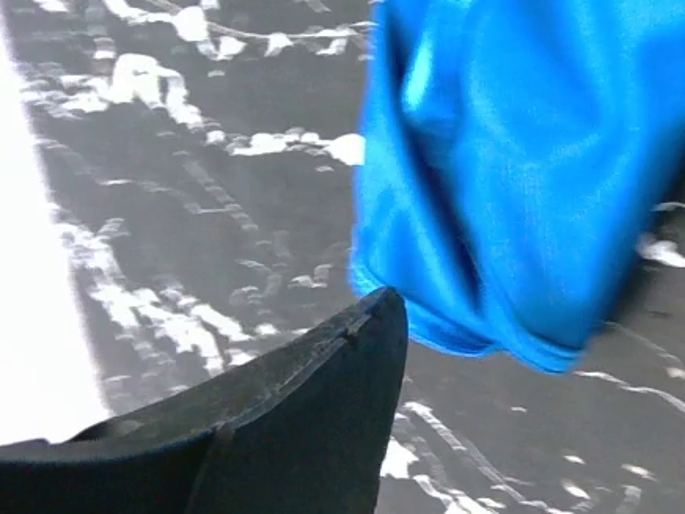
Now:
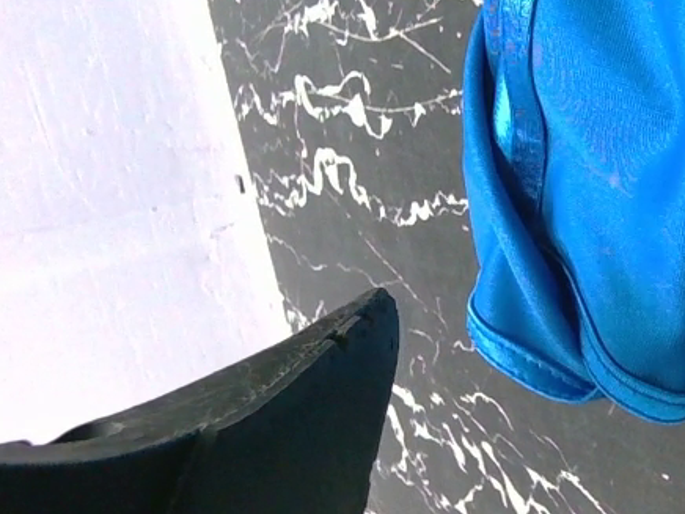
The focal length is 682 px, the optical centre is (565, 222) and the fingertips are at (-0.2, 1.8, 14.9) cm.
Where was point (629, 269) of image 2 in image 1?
[542, 246]
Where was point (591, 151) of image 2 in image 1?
[511, 137]
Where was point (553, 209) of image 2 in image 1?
[462, 182]
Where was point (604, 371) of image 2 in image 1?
[506, 331]
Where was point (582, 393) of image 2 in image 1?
[477, 348]
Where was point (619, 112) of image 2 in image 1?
[546, 109]
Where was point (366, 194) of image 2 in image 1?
[199, 114]
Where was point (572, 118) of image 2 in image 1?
[494, 105]
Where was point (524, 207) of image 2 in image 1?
[430, 175]
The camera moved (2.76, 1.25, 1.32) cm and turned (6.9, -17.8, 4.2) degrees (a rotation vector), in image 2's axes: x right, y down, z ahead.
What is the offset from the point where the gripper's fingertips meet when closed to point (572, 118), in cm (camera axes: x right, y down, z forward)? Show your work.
Match in image 1: (494, 105)
Lens distortion: small
Without the rotation = (494, 105) rotated by (-6.9, 17.8, -4.2) degrees = (702, 185)
Shift in x = 702 - 572 = 130 px
Pixels from centre = 702 - 565 = 137 px
Depth = (focal length * move right - pixels from centre * move ahead) / shift = (682 * 2.76 - 137 * 1.32) / 130 = (1882.32 - 180.84) / 130 = 1701.48 / 130 = 13.1 cm
Right of the camera = (x - centre x) * depth / focal length = (572 - 565) * 13.1 / 682 = 0.1 cm
Down from the camera = (y - centre y) * depth / focal length = (118 - 222) * 13.1 / 682 = -2.0 cm
From the fingertips = (right, down, depth) - fingertips = (0.1, -2.0, 13.1) - (-0.2, 1.8, 14.9) = (0.3, -3.8, -1.8) cm
If I closed now, would that point be between the fingertips? no
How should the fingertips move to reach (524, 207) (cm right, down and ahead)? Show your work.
Match in image 1: (430, 175)
Lens distortion: small
Without the rotation = (430, 175) rotated by (-6.9, 17.8, -4.2) degrees = (644, 260)
Shift in x = 644 - 524 = 120 px
Pixels from centre = 644 - 565 = 79 px
Depth = (focal length * move right - pixels from centre * move ahead) / shift = (682 * 2.76 - 79 * 1.32) / 120 = (1882.32 - 104.28) / 120 = 1778.04 / 120 = 14.8 cm
Right of the camera = (x - centre x) * depth / focal length = (524 - 565) * 14.8 / 682 = -0.9 cm
Down from the camera = (y - centre y) * depth / focal length = (207 - 222) * 14.8 / 682 = -0.3 cm
From the fingertips = (right, down, depth) - fingertips = (-0.9, -0.3, 14.8) - (-0.2, 1.8, 14.9) = (-0.7, -2.1, -0.1) cm
If I closed now, would that point be between the fingertips? no
